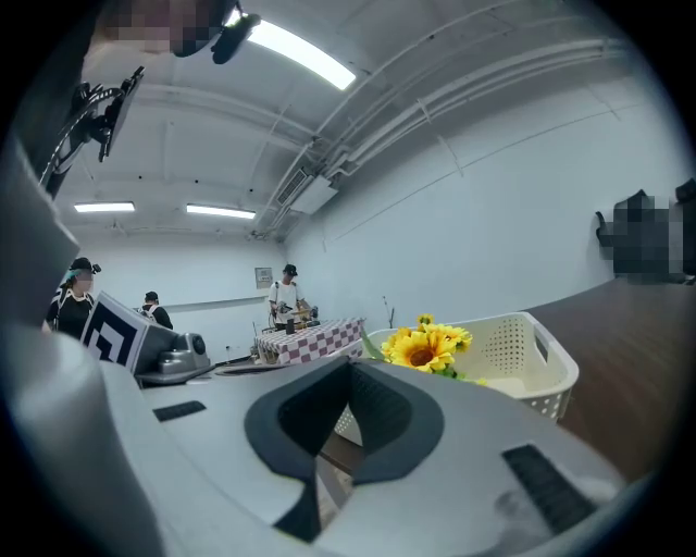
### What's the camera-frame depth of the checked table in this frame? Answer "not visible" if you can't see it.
Roughly 1.29 meters.

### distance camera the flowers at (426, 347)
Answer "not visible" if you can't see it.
Roughly 0.22 meters.

